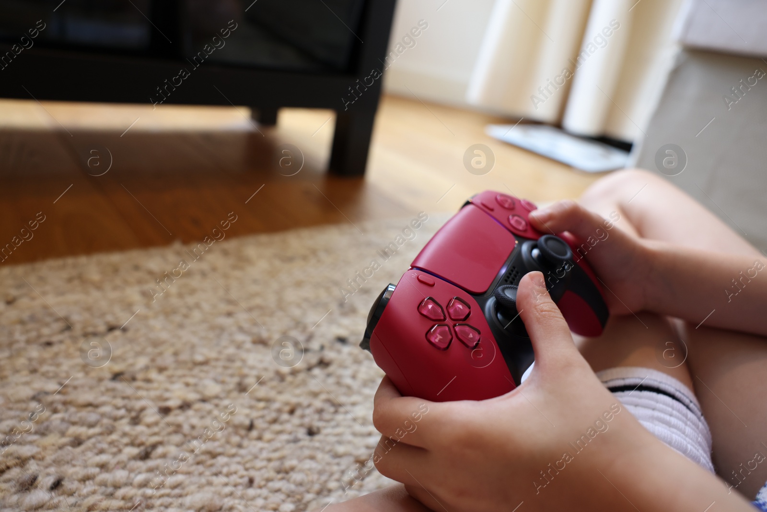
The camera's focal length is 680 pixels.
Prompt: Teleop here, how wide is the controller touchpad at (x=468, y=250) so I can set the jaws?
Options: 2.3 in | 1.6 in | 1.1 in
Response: 2.3 in

